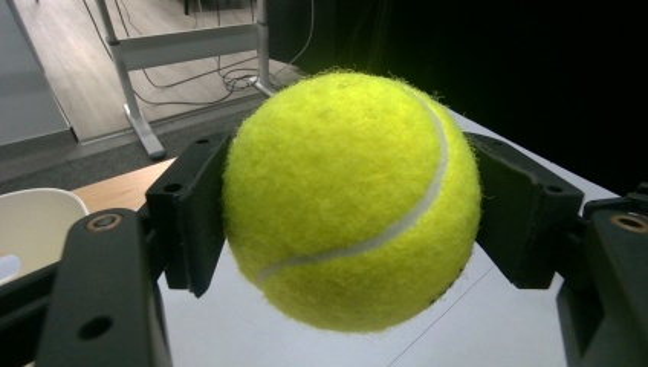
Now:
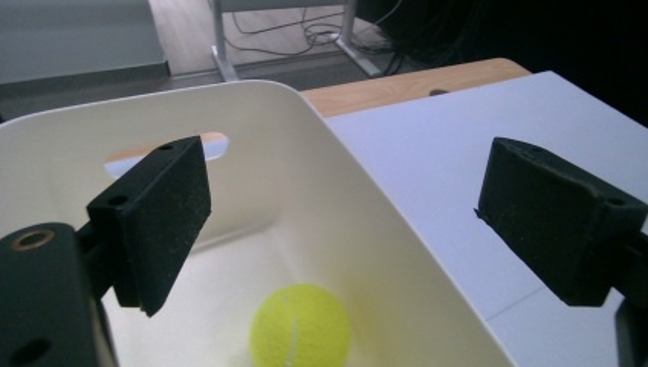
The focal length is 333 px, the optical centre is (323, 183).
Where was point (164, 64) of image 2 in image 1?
[69, 131]
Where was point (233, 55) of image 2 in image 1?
[148, 112]
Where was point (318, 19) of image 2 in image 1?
[235, 64]
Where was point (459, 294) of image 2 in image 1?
out of view
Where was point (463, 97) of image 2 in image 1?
hidden
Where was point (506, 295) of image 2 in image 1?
[384, 354]
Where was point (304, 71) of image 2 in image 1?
[226, 117]
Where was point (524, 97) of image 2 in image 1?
hidden
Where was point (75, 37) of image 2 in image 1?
out of view
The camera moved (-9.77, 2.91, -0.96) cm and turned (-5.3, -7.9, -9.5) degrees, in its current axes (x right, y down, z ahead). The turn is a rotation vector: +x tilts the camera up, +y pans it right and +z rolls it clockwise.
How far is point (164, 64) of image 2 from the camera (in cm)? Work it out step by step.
Same point in image 1: (69, 131)
Lens distortion: small
Without the rotation = (69, 131) rotated by (5.3, 7.9, 9.5) degrees = (143, 70)
Disparity in x = 143 - 164 = -21 px
Pixels from centre = 143 - 323 = -180 px
Depth = (focal length * move right - pixels from centre * move ahead) / disparity = (333 * (-9.77) - (-180) * (-0.96)) / (-21) = (-3253.41 - 172.8) / (-21) = -3426.21 / (-21) = 163.2 cm
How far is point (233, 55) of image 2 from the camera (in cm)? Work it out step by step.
Same point in image 1: (148, 112)
Lens distortion: small
Without the rotation = (148, 112) rotated by (5.3, 7.9, 9.5) degrees = (215, 61)
Disparity in x = 215 - 233 = -18 px
Pixels from centre = 215 - 323 = -108 px
Depth = (focal length * move right - pixels from centre * move ahead) / disparity = (333 * (-9.77) - (-108) * (-0.96)) / (-18) = (-3253.41 - 103.68) / (-18) = -3357.09 / (-18) = 186.5 cm
